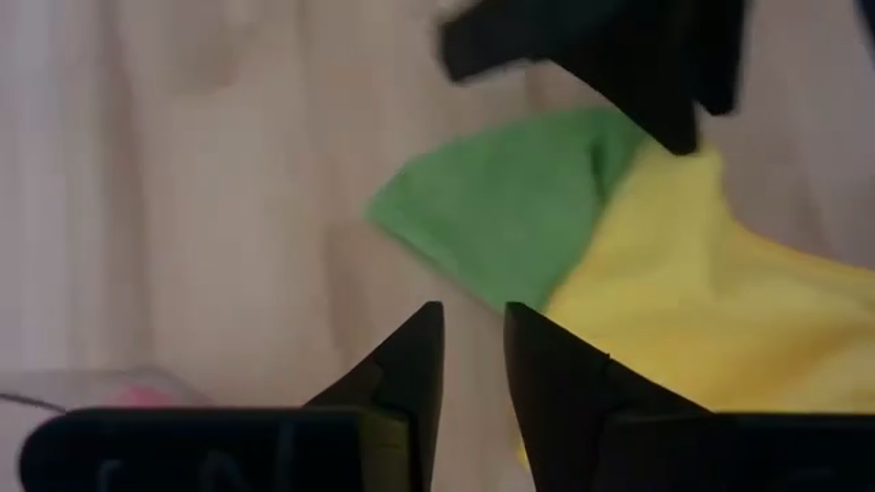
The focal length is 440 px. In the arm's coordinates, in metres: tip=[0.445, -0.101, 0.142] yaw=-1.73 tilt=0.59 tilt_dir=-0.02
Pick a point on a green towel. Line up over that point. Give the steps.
Green towel: at (506, 217)
Going straight down, the gripper lands at: (483, 345)
Error right in the image ≈ 0.013 m
Error up in the image ≈ 0.064 m
Image right, in the arm's axes = (cos(yaw), sin(yaw)) = (cos(-1.73), sin(-1.73)) = (-0.159, -0.987)
Image up, in the arm's axes = (-sin(yaw), cos(yaw)) = (0.987, -0.159)
Move = error right · image right + error up · image up = 0.013 · (-0.159, -0.987) + 0.064 · (0.987, -0.159) = (0.061, -0.023) m
New position = tip + move = (0.445, -0.101) + (0.061, -0.023) = (0.506, -0.124) m
Length of the move = √(0.061² + (-0.023)²) = 0.065 m
Lined up to begin with (within 0.02 m)? 0.065 ≥ 0.02, so no
